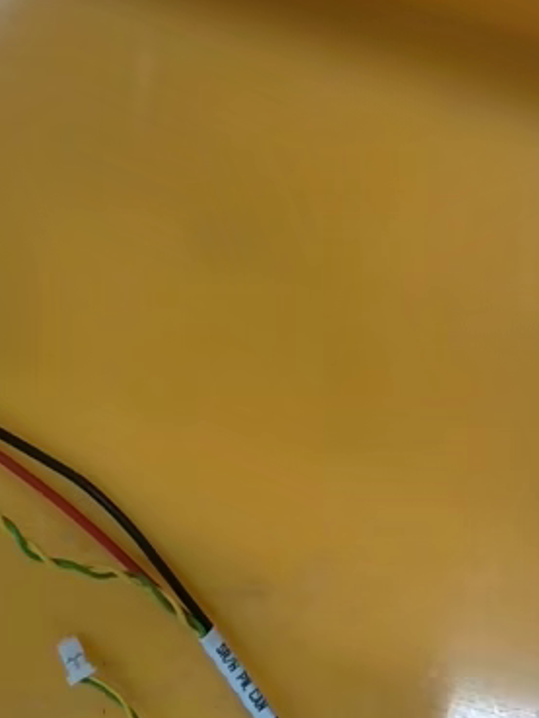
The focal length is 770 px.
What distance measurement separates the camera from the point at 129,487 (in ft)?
0.485

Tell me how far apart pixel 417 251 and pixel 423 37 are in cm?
3.4

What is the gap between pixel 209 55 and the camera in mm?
126

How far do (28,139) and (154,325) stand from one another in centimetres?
3.8

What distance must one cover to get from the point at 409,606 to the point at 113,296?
0.275 ft

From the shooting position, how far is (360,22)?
0.123 m

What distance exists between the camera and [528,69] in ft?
0.405

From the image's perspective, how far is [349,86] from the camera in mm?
126

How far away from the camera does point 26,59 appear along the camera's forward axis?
127 mm

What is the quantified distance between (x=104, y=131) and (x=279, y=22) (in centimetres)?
3.3

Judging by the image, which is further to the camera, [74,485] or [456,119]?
[74,485]

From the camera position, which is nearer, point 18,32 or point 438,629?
point 18,32

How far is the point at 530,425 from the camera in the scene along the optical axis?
0.461 feet

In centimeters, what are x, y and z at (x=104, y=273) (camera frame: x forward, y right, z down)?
(13.6, -2.9, -1.5)

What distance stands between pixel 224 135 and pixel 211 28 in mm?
16

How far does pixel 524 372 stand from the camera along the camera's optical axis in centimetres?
13.8

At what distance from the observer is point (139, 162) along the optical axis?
0.429 ft

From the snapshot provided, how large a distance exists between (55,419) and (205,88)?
2.57 inches

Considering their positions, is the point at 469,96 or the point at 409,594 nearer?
the point at 469,96

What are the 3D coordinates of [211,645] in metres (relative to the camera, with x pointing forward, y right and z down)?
(0.156, -0.012, 0.059)

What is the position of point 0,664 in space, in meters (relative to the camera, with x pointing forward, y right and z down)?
(0.161, -0.057, 0.065)
